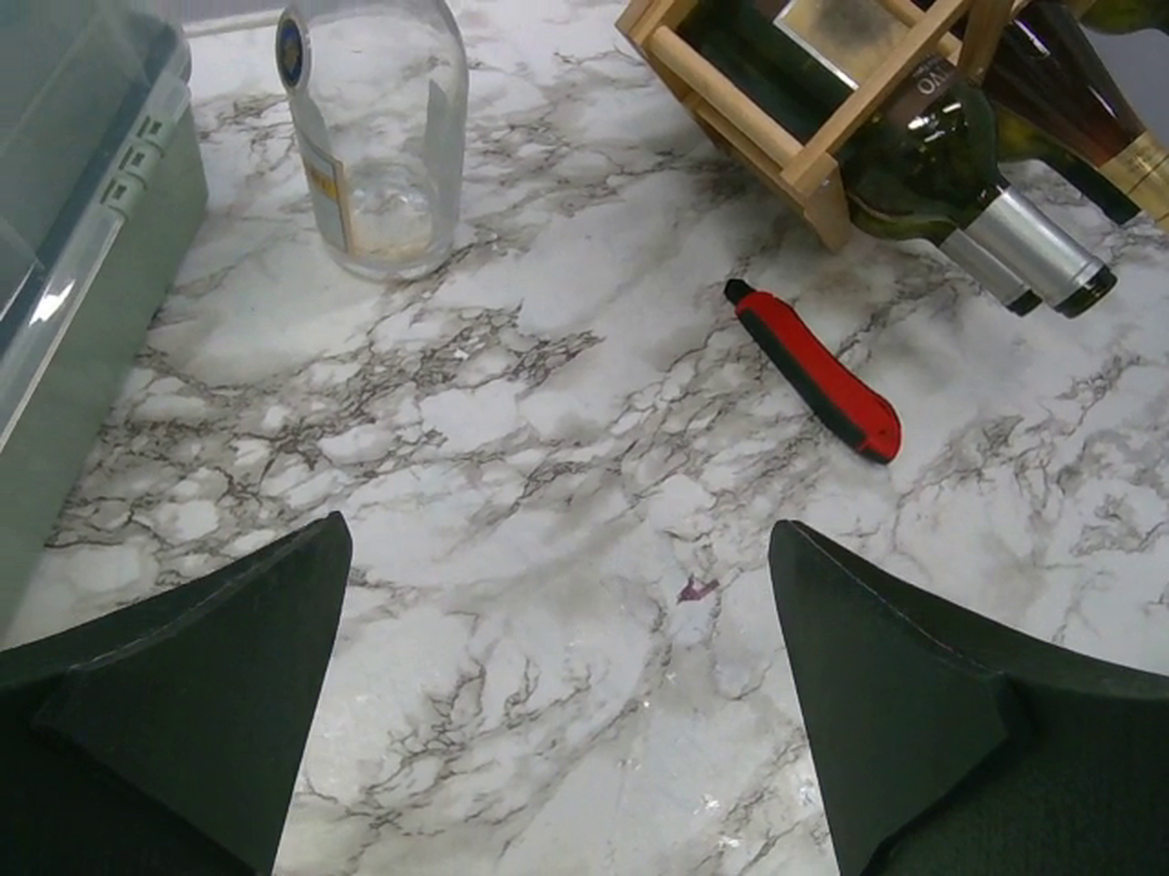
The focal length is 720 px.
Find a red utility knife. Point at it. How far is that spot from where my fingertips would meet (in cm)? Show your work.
Where the fingertips would meet: at (558, 537), depth ≈ 14.9 cm
Red utility knife: at (846, 406), depth ≈ 45.7 cm
Ahead = object depth - fingertip depth = 45.7 - 14.9 = 30.8 cm
Right of the fingertips ≈ 17.0 cm
Down from the fingertips ≈ -4.5 cm
Distance = sqrt(ahead^2 + right^2 + down^2) = sqrt(30.8^2 + 17.0^2 + (-4.5)^2) = 35.5 cm
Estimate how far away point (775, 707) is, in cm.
39.1
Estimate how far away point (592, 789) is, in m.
0.356
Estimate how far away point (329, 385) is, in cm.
41.4
